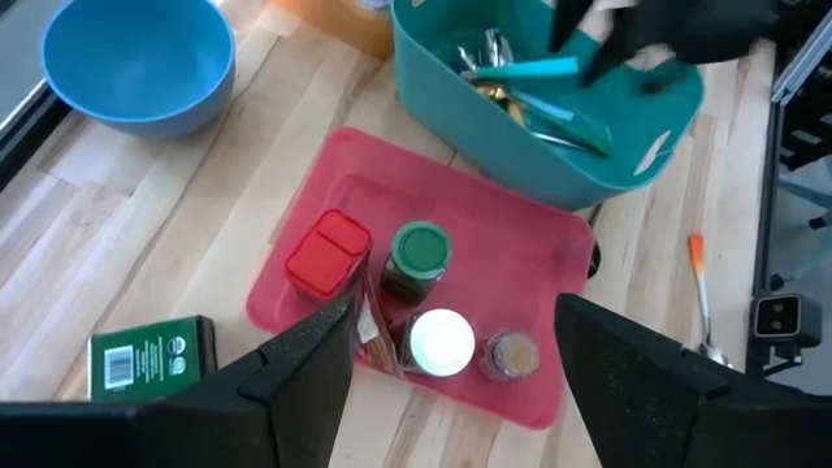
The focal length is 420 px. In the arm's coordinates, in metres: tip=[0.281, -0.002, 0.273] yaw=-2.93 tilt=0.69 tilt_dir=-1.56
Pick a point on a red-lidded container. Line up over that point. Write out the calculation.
Red-lidded container: pixel (326, 251)
Spot straight below the gripper: (393, 351)
Error right in the picture ≈ -0.049 m
Error up in the picture ≈ 0.074 m
Picture right, in the arm's axes = (cos(yaw), sin(yaw)) = (cos(-2.93), sin(-2.93)) = (-0.978, -0.210)
Picture up, in the arm's axes = (-sin(yaw), cos(yaw)) = (0.210, -0.978)
Move = error right · picture right + error up · picture up = -0.049 · (-0.978, -0.210) + 0.074 · (0.210, -0.978) = (0.063, -0.062) m
Goal = tip + move = (0.281, -0.002) + (0.063, -0.062) = (0.344, -0.064) m
Distance to move = √(0.063² + (-0.062)²) = 0.088 m
Lined up before the move (within 0.02 m)? 0.088 ≥ 0.02, so no
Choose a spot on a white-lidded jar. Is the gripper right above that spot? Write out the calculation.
White-lidded jar: pixel (442, 341)
Spot straight below the gripper: (393, 351)
Error right in the picture ≈ 0.034 m
Error up in the picture ≈ 0.008 m
Picture right, in the arm's axes = (cos(yaw), sin(yaw)) = (cos(-2.93), sin(-2.93)) = (-0.978, -0.210)
Picture up, in the arm's axes = (-sin(yaw), cos(yaw)) = (0.210, -0.978)
Move = error right · picture right + error up · picture up = 0.034 · (-0.978, -0.210) + 0.008 · (0.210, -0.978) = (-0.032, -0.015) m
Goal = tip + move = (0.281, -0.002) + (-0.032, -0.015) = (0.249, -0.017) m
Distance to move = √((-0.032)² + (-0.015)²) = 0.035 m
Lined up (within 0.02 m)? 0.035 ≥ 0.02, so no
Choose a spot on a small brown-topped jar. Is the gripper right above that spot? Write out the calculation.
Small brown-topped jar: pixel (511, 356)
Spot straight below the gripper: (393, 351)
Error right in the picture ≈ 0.101 m
Error up in the picture ≈ 0.001 m
Picture right, in the arm's axes = (cos(yaw), sin(yaw)) = (cos(-2.93), sin(-2.93)) = (-0.978, -0.210)
Picture up, in the arm's axes = (-sin(yaw), cos(yaw)) = (0.210, -0.978)
Move = error right · picture right + error up · picture up = 0.101 · (-0.978, -0.210) + 0.001 · (0.210, -0.978) = (-0.099, -0.022) m
Goal = tip + move = (0.281, -0.002) + (-0.099, -0.022) = (0.182, -0.024) m
Distance to move = √((-0.099)² + (-0.022)²) = 0.101 m
Lined up (within 0.02 m)? 0.101 ≥ 0.02, so no
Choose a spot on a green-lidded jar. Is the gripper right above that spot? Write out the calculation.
Green-lidded jar: pixel (421, 255)
Spot straight below the gripper: (393, 351)
Error right in the picture ≈ 0.020 m
Error up in the picture ≈ 0.067 m
Picture right, in the arm's axes = (cos(yaw), sin(yaw)) = (cos(-2.93), sin(-2.93)) = (-0.978, -0.210)
Picture up, in the arm's axes = (-sin(yaw), cos(yaw)) = (0.210, -0.978)
Move = error right · picture right + error up · picture up = 0.020 · (-0.978, -0.210) + 0.067 · (0.210, -0.978) = (-0.005, -0.070) m
Goal = tip + move = (0.281, -0.002) + (-0.005, -0.070) = (0.276, -0.072) m
Distance to move = √((-0.005)² + (-0.070)²) = 0.070 m
Lined up (within 0.02 m)? 0.070 ≥ 0.02, so no
